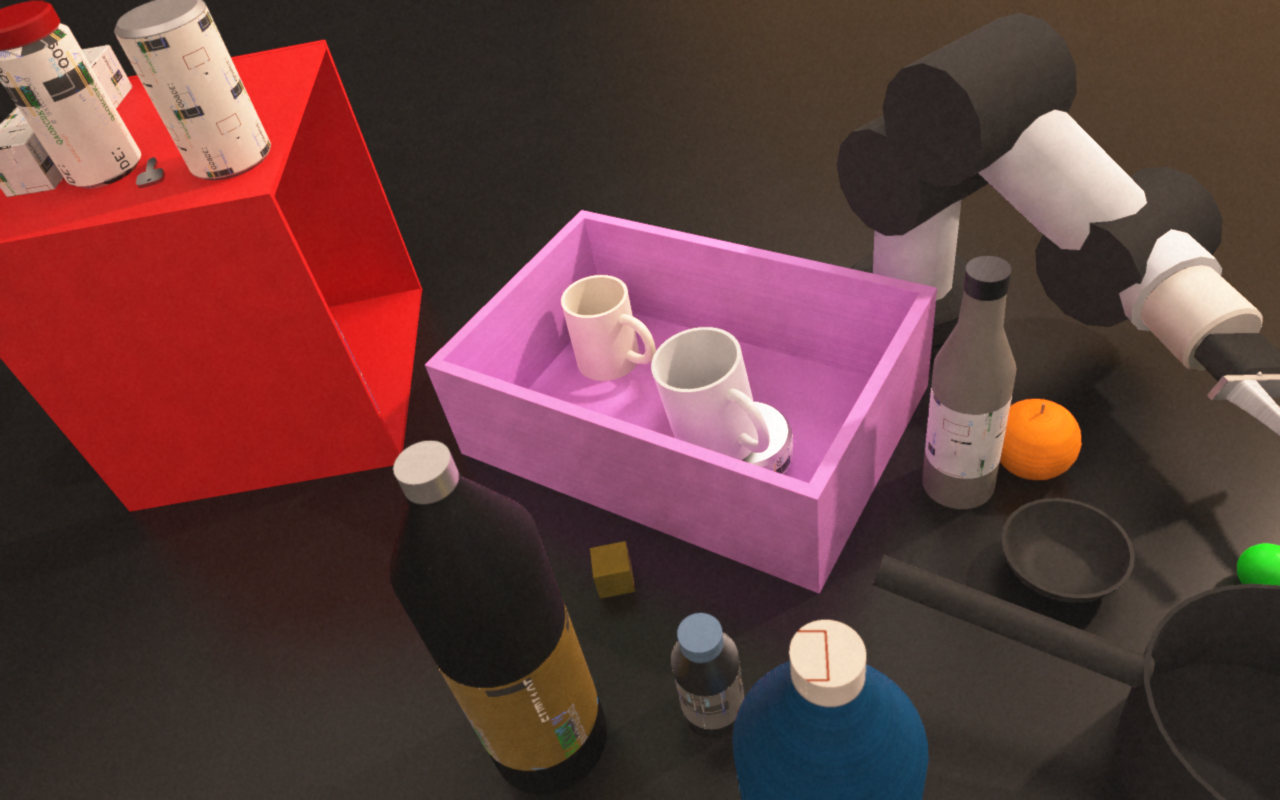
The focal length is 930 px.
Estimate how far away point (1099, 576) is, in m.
0.718
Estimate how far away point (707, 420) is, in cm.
76.5
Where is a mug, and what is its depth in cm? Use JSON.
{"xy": [607, 332], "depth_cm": 92.0}
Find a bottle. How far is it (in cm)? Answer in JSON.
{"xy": [495, 623], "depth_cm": 51.7}
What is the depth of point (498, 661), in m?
0.540
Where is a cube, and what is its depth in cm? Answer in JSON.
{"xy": [612, 569], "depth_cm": 76.0}
